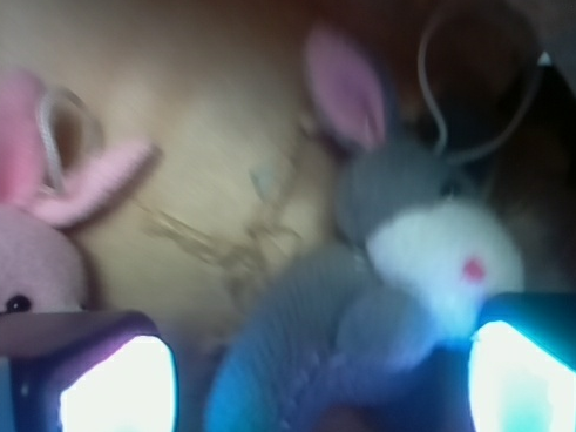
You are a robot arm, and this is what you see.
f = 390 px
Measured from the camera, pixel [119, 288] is 3.9 in away.
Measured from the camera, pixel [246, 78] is 4.1 in away.
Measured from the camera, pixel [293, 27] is 4.0 in away.
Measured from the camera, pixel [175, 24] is 4.0 in away.
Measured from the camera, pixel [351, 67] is 3.7 in away.
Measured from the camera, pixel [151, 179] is 3.9 in away.
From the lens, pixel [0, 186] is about 3.7 in away.
